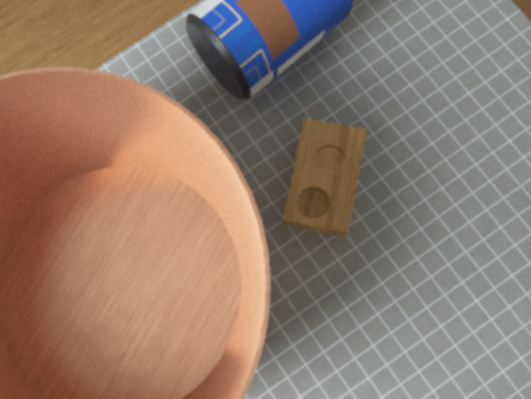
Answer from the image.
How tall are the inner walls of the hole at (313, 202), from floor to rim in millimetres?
10 millimetres
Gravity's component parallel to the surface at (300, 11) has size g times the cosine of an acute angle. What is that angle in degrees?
45 degrees
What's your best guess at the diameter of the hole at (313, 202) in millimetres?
24 millimetres
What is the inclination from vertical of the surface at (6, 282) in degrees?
90 degrees
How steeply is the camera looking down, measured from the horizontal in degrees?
77 degrees
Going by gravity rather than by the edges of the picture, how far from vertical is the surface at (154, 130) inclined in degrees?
12 degrees
